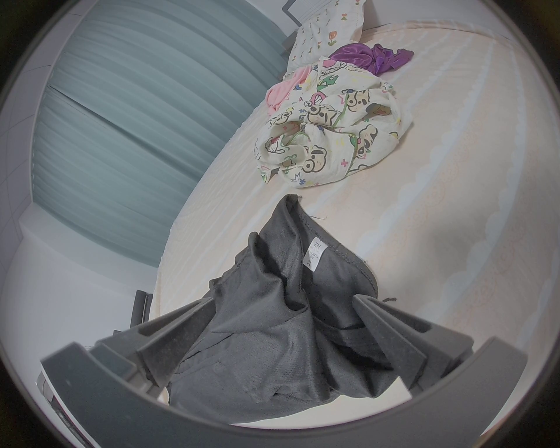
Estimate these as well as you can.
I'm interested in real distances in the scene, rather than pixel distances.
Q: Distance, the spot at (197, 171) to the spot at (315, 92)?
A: 1487 mm
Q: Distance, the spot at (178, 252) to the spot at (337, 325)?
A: 692 mm
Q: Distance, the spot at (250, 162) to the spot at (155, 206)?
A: 1715 mm
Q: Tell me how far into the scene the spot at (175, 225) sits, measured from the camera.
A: 1009 mm
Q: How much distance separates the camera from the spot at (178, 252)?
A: 586 mm
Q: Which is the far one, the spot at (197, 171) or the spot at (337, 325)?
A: The spot at (197, 171)
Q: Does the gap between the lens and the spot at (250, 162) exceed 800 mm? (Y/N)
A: N
